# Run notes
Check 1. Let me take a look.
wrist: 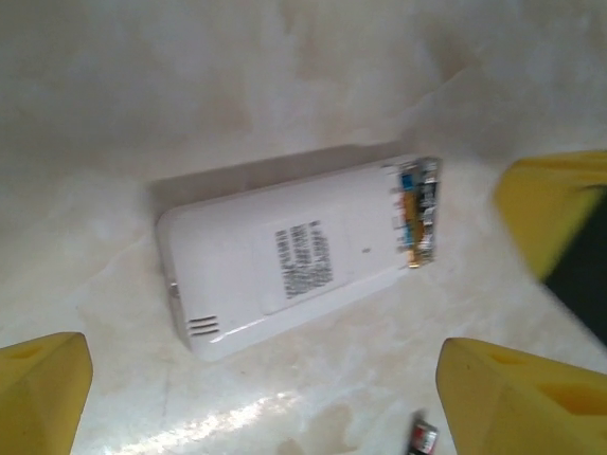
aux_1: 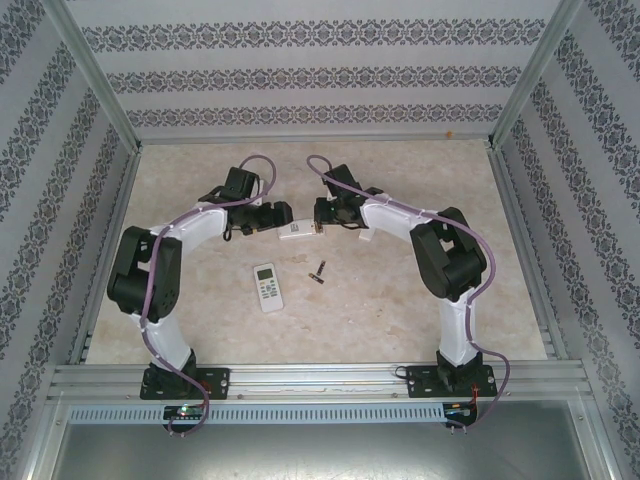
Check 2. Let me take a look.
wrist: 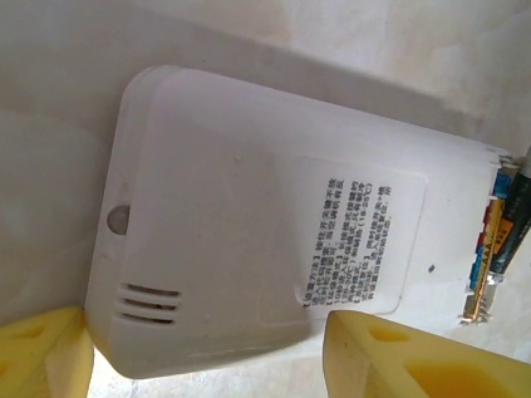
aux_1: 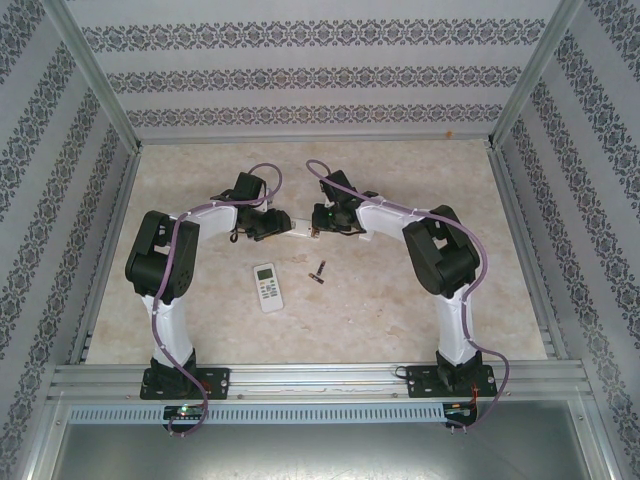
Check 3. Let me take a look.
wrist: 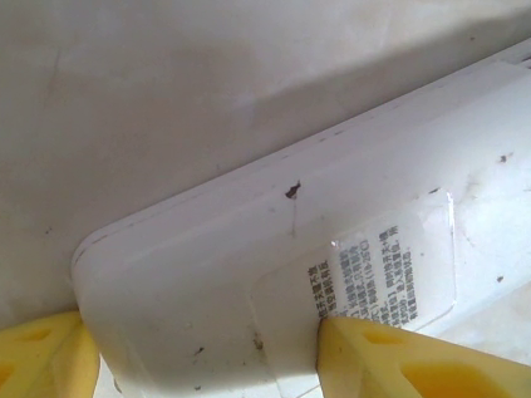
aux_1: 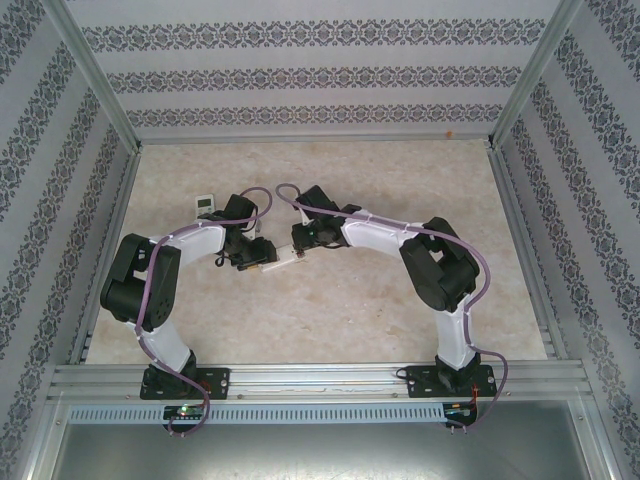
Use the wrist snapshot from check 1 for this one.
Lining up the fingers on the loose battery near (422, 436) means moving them 80 mm right and 124 mm down.
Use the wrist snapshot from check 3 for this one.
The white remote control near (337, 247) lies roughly 30 mm from the fingertips.
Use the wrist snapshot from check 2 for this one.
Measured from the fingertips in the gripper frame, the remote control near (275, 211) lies 12 mm right, 24 mm up and 5 mm forward.
